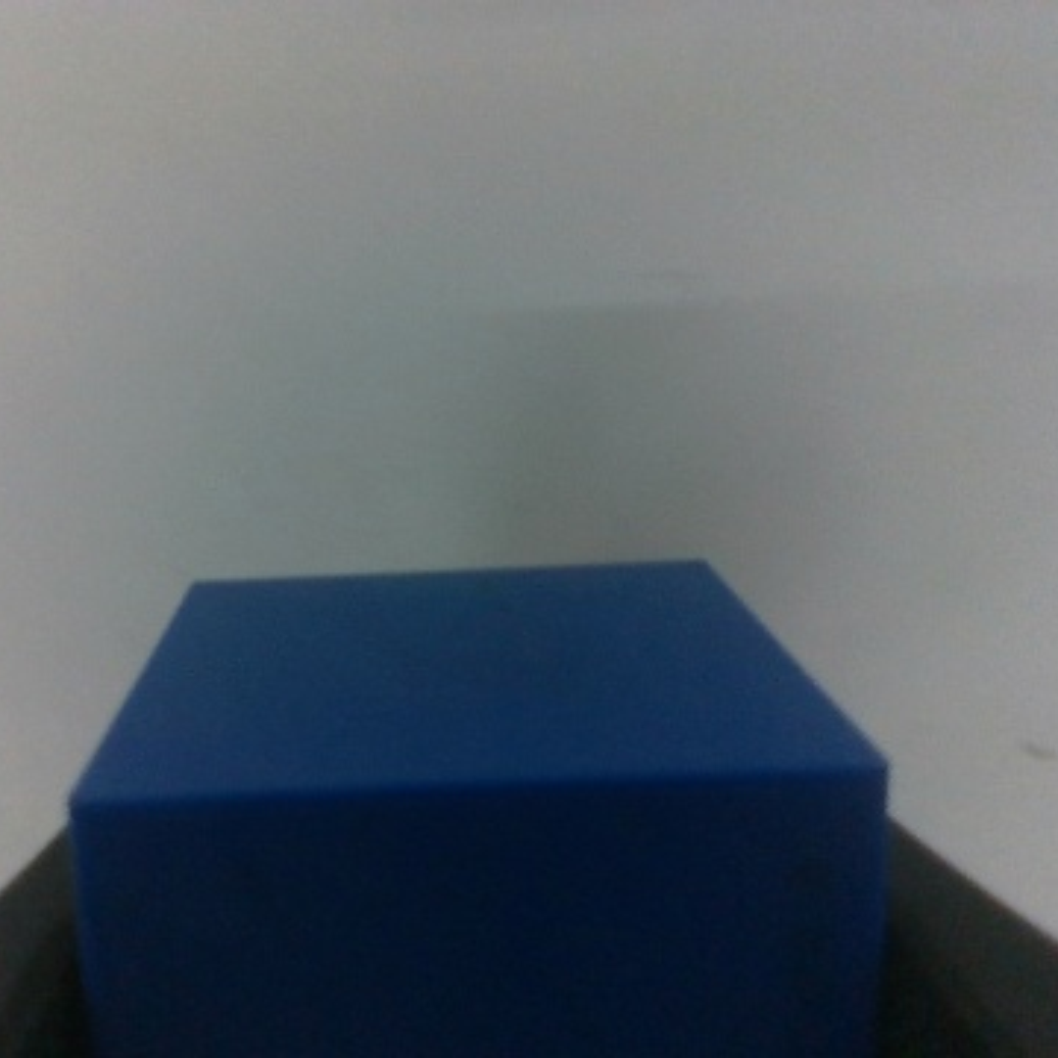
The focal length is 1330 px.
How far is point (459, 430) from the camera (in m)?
0.320
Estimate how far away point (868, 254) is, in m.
0.329
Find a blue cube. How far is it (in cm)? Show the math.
Location: (477, 803)
Edges: (72, 809), (883, 809)
Size in the image = 883 - 72 = 811 px
Real size ≈ 6.0 cm
Depth = focal length × real size / size in the image = 1330 × 6.0 / 811 = 9.8 cm
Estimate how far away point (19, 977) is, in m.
0.086
